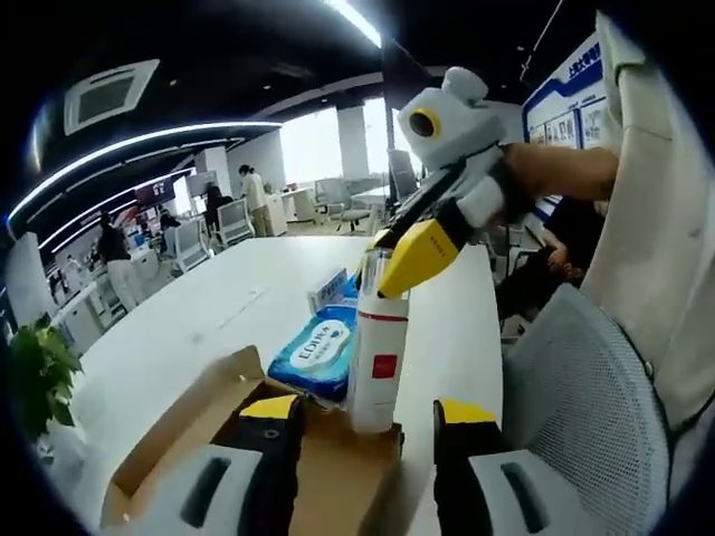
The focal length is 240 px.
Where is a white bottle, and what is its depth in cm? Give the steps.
Location: (375, 363)
Edge pixels: (355, 339), (404, 345)
Span in the image = √((404 − 355)² + (345 − 339)²) = 49 px
Physical span ≈ 2.8 cm
Depth = focal length × physical span ÷ span in the image = 240 × 2.8 ÷ 49 = 13.7 cm
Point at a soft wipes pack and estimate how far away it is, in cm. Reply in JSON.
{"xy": [314, 362], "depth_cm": 30.8}
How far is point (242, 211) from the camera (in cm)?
273.3
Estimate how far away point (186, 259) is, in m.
1.985
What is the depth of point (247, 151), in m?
4.522
